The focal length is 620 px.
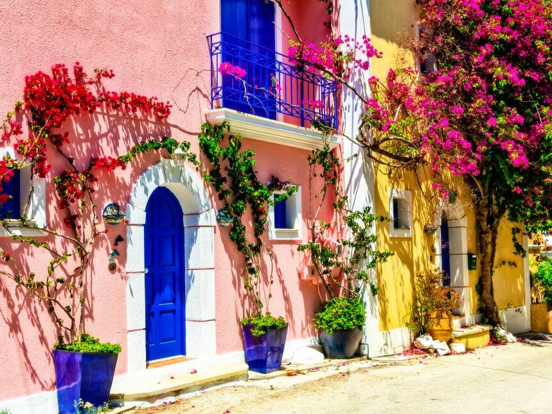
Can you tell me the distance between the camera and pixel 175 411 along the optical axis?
7.10m

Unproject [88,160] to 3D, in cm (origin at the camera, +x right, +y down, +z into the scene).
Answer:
(-217, -54, 728)

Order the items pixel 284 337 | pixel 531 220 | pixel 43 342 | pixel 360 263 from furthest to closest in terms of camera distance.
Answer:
pixel 531 220
pixel 360 263
pixel 284 337
pixel 43 342

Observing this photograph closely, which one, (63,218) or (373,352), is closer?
(63,218)

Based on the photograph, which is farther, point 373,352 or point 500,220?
point 500,220

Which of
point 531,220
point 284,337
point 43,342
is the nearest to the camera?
point 43,342

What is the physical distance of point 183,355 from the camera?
8.68 metres

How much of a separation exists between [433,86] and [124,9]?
6.49 m

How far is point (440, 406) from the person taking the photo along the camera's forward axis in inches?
294

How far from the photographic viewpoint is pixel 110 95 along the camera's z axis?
7.43 metres

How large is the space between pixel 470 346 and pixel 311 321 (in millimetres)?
3889

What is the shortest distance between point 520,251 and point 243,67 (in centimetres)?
817

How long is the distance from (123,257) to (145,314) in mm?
1042

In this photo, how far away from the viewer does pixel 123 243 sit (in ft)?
24.9

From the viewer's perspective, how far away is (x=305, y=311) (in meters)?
10.3

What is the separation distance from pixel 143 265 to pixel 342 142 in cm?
469

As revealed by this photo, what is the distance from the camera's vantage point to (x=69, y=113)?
694cm

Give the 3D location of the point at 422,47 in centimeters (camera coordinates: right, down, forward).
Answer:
(295, -321, 1250)

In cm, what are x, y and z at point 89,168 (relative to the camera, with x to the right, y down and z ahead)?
(-214, -44, 722)

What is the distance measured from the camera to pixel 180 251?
345 inches

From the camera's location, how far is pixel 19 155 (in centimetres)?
657

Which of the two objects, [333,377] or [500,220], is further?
[500,220]

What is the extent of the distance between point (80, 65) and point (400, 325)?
7.25 m
